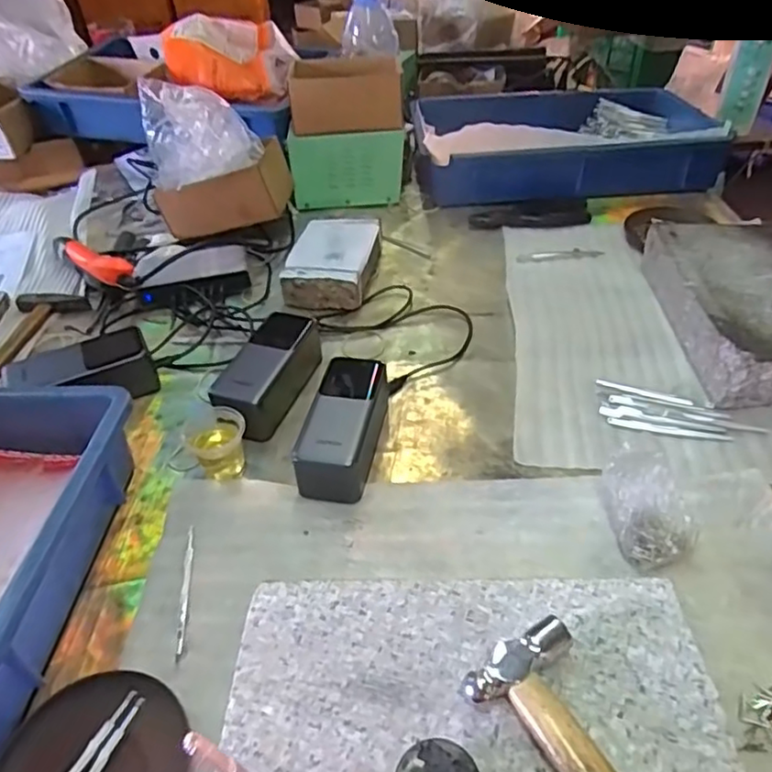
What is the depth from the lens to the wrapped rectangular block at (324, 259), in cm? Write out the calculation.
Edges: (284, 263), (378, 263)
True size across the view: about 11.3 cm
Size in the image = 378 - 284 = 94 px
Focal length: about 630 px
Distance from the camera = focal length * true size / size in the image = 630 * 11.3 / 94 = 75.7 cm
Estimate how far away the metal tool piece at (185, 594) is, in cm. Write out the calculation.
Edges: (191, 526), (178, 663)
True size across the view: about 9.8 cm
Size in the image = sqrt((191 - 178)^2 + (663 - 526)^2) = 138 px
Distance from the camera = focal length * true size / size in the image = 630 * 9.8 / 138 = 44.7 cm
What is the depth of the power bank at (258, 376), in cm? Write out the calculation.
Edges: (318, 331), (244, 436)
True size across the view: about 12.1 cm
Size in the image = sqrt((318 - 244)^2 + (436 - 331)^2) = 128 px
Distance from the camera = focal length * true size / size in the image = 630 * 12.1 / 128 = 59.6 cm
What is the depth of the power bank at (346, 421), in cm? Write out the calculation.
Edges: (362, 358), (319, 500)
True size across the view: about 12.7 cm
Size in the image = sqrt((362 - 319)^2 + (500 - 358)^2) = 148 px
Distance from the camera = focal length * true size / size in the image = 630 * 12.7 / 148 = 54.1 cm
